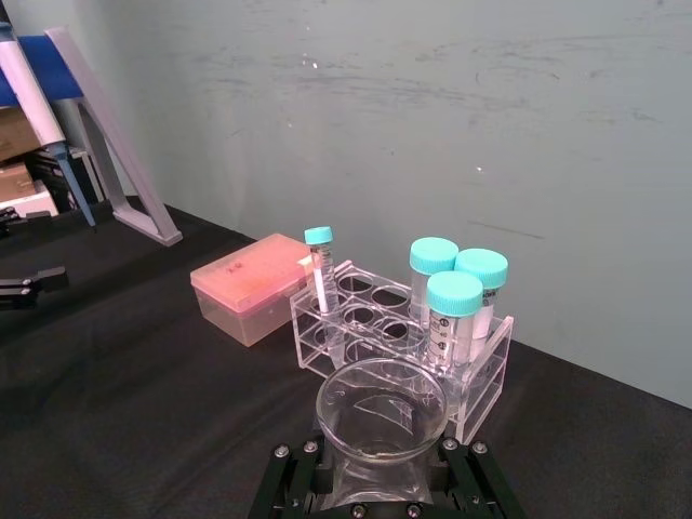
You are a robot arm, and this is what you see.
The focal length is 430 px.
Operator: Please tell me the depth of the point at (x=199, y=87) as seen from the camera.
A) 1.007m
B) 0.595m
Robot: A)
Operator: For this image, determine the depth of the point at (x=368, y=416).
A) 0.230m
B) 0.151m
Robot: B)
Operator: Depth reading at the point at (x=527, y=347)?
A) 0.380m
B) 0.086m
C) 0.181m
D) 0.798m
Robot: A)
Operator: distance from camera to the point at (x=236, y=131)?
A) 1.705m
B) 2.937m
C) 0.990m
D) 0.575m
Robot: C)
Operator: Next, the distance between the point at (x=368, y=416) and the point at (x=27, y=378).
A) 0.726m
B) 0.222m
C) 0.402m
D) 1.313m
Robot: C)
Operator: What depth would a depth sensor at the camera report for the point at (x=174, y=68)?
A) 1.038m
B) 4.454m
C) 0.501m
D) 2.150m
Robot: A)
